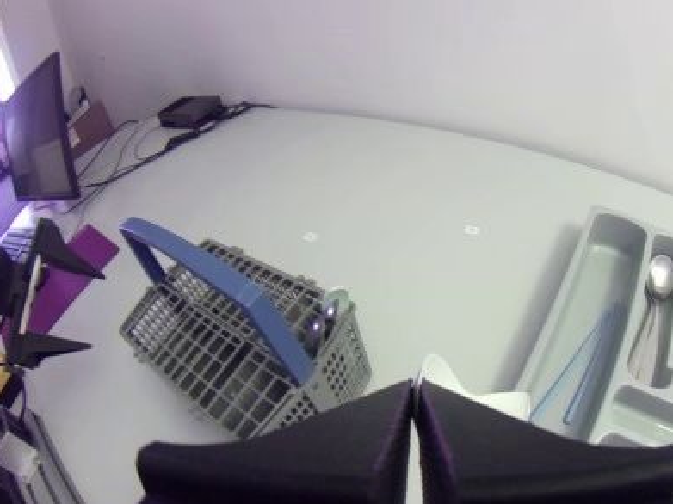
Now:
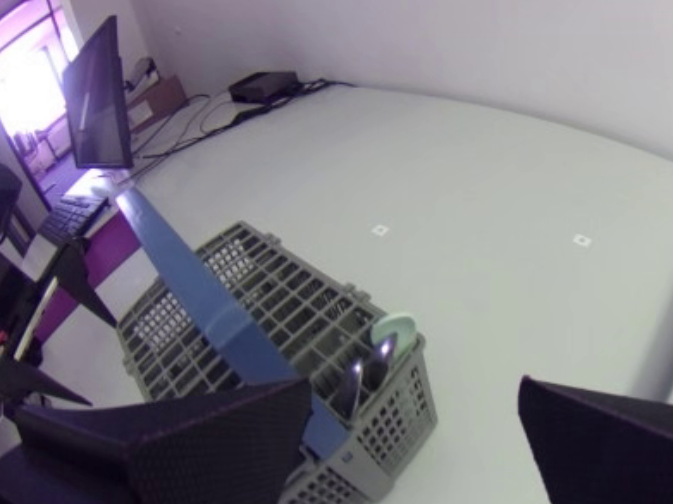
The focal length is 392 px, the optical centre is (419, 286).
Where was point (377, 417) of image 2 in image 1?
[330, 359]
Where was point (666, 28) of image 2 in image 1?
[544, 46]
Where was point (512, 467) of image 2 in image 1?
hidden
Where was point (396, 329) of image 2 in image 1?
[337, 297]
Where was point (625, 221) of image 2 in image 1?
[508, 210]
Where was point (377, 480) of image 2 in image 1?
[334, 407]
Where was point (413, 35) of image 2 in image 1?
[326, 61]
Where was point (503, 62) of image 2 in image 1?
[405, 82]
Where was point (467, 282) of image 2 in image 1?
[382, 271]
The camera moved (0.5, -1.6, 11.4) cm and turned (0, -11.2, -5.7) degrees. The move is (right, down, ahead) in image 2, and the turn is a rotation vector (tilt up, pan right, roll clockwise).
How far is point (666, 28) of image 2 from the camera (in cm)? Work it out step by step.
In image 1: (544, 46)
Lens distortion: too large to triangulate
Estimated depth ≈ 37.0 cm
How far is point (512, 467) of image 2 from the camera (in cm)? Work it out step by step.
In image 1: hidden, so can't triangulate
Estimated depth ≈ 26.2 cm
